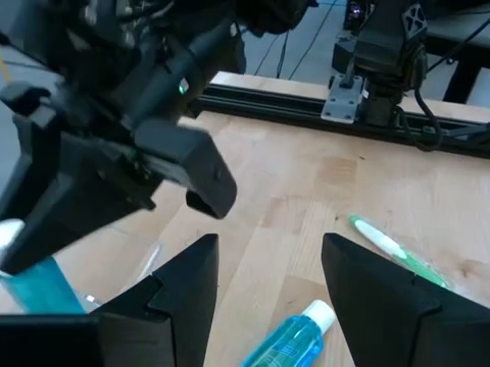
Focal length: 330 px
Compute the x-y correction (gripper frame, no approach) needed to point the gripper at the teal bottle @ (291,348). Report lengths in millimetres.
It's 28 mm right and 138 mm down.
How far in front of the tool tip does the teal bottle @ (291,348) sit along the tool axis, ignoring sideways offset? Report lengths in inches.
Close to 3.6 in.
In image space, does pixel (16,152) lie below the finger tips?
No.
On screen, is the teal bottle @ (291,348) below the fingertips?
Yes.
